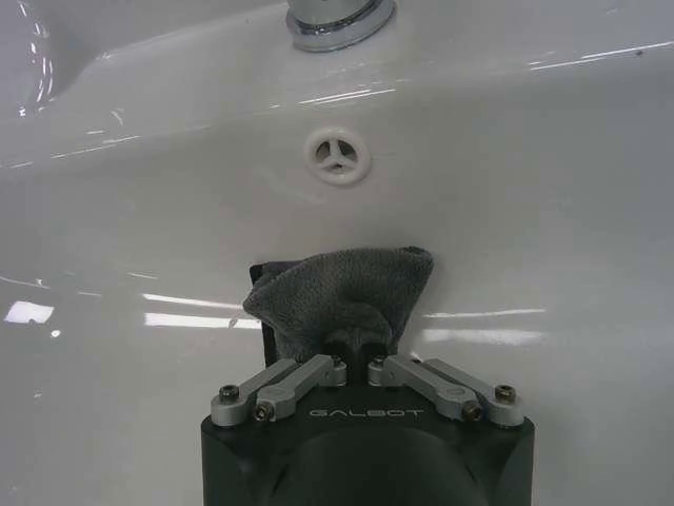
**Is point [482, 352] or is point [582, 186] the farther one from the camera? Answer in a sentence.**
That's point [482, 352].

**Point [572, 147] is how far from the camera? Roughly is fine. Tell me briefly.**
Roughly 133 mm.

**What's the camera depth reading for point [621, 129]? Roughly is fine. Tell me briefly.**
About 126 mm from the camera.

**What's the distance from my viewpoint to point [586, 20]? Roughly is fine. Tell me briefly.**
134 mm, roughly.

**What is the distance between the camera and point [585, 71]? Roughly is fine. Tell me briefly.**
126 mm from the camera.

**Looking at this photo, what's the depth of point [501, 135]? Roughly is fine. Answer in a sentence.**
It's 137 mm away.

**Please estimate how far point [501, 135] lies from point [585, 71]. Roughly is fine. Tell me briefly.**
About 30 mm, straight-line.

